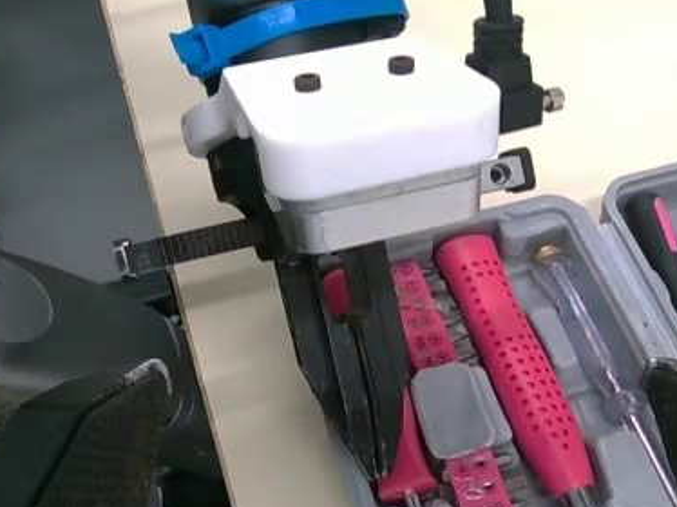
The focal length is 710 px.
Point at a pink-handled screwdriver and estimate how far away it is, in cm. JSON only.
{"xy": [540, 413], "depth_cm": 23.4}
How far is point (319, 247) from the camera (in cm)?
14.4
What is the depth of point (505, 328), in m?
0.25
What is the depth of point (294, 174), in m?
0.13
